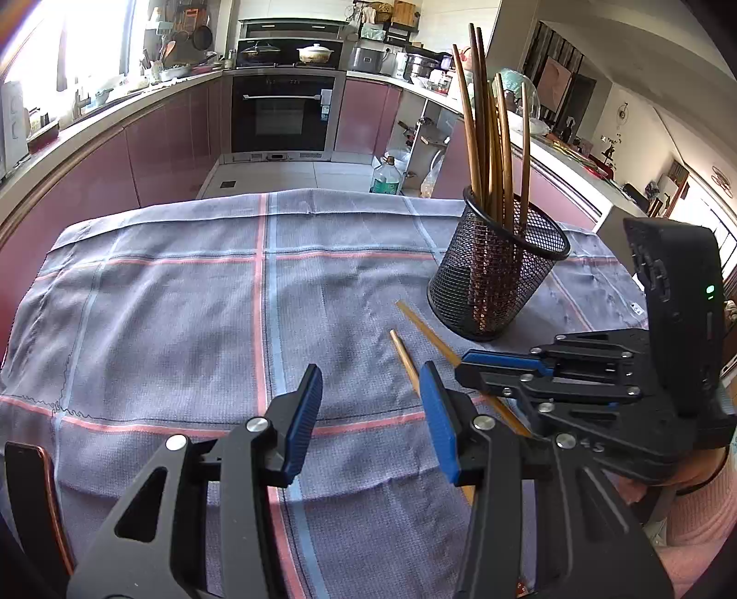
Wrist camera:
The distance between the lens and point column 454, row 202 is 14.5 inches.
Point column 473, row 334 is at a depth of 8.5 inches.
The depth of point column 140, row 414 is 4.6 inches.
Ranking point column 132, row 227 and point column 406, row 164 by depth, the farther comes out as point column 406, row 164.
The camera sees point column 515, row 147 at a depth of 30.4 inches.
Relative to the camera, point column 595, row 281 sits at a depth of 13.3 inches.
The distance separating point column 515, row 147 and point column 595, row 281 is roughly 26.1 inches.
